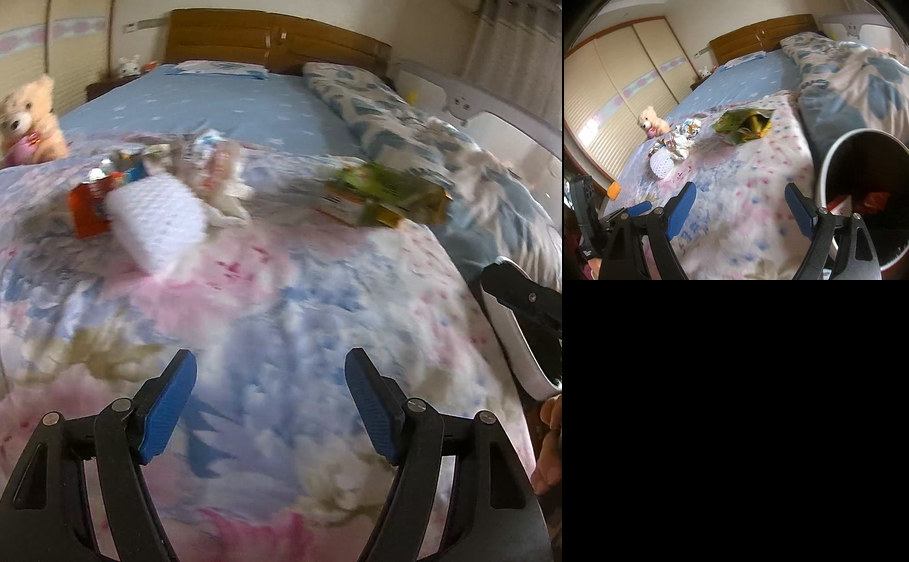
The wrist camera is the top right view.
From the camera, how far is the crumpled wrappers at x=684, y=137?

31.1 cm

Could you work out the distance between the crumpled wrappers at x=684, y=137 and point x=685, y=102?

92.2 cm

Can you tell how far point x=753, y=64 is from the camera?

124.1 cm

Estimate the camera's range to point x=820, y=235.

4.9 cm

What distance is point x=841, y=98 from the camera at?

20.7 cm

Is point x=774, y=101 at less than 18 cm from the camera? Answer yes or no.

no

